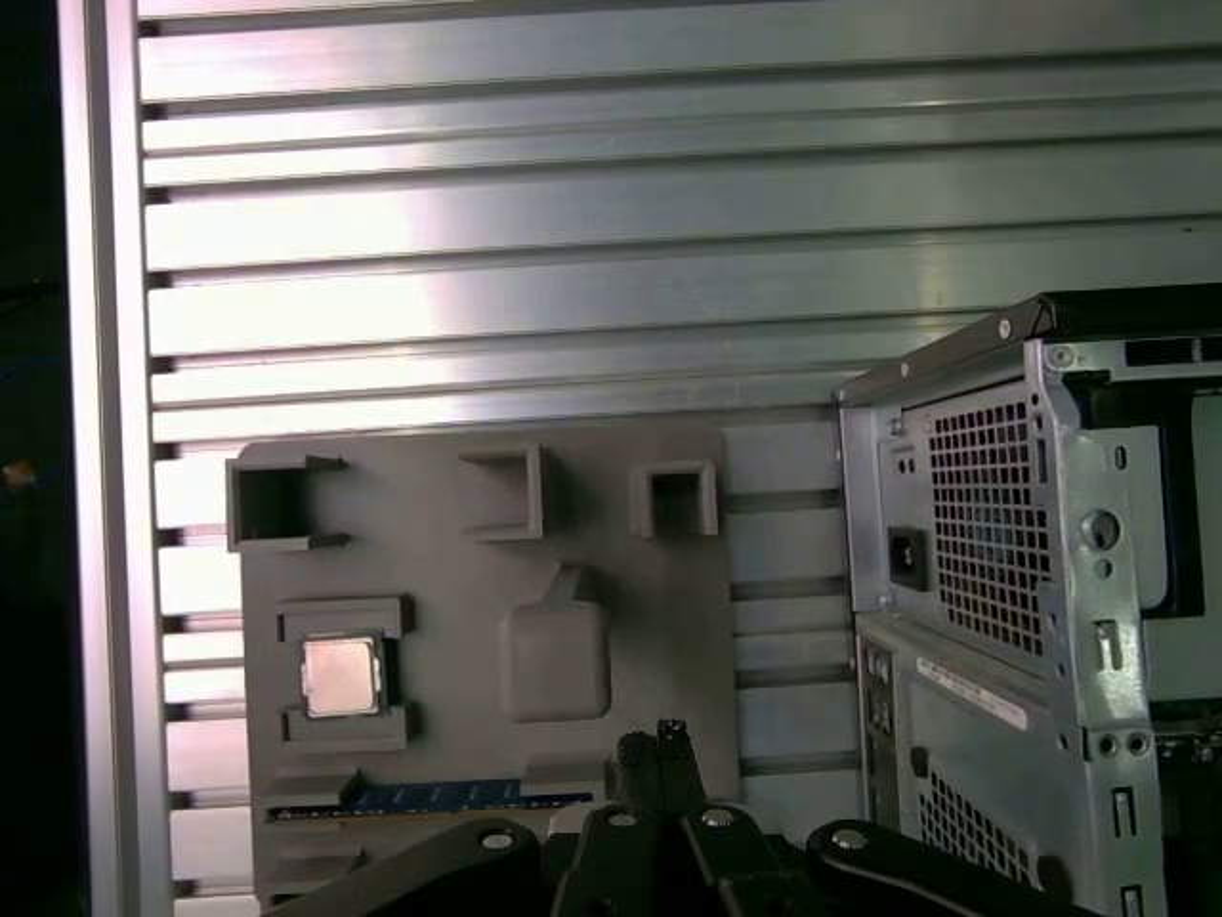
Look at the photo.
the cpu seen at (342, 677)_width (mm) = 34
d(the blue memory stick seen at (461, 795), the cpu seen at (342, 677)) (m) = 0.072
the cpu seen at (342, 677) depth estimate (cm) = 32.4
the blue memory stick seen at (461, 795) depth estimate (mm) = 321
